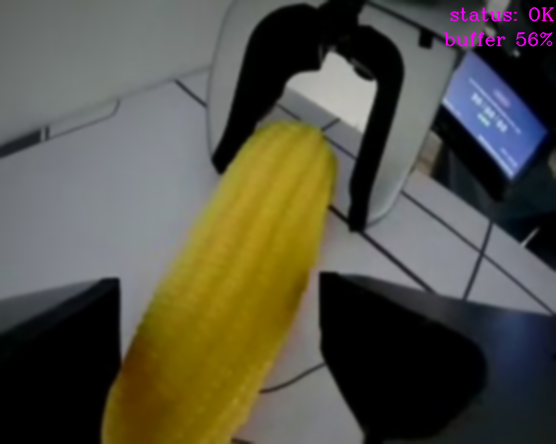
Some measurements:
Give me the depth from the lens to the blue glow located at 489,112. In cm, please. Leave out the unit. 24.1
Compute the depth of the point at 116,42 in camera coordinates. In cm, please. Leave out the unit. 15.5
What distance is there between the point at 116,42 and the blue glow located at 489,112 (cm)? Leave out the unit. 32.4
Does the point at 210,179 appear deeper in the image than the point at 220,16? nope
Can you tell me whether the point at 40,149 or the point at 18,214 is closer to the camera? point at 18,214
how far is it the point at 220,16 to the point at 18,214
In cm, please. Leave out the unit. 21.3
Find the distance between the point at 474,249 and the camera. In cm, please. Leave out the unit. 18.6
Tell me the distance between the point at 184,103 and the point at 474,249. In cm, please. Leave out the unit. 22.6
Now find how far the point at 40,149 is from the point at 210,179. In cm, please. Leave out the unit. 11.5
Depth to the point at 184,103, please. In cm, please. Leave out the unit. 20.1
